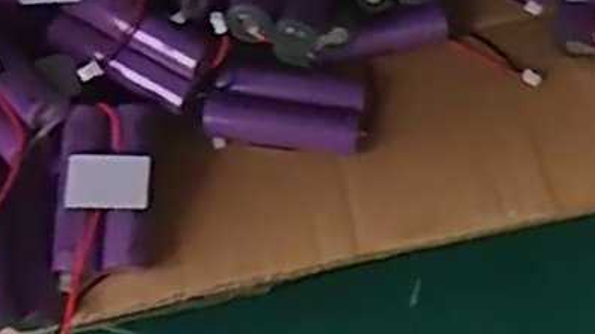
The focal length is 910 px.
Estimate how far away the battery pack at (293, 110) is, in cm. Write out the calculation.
Edge pixels: (203, 101), (365, 115)
Physical span ≈ 7.0 cm
Apparent span = √((365 - 203)² + (115 - 101)²) = 163 px
Depth = focal length · physical span / apparent span = 910 · 7.0 / 163 = 39.1 cm
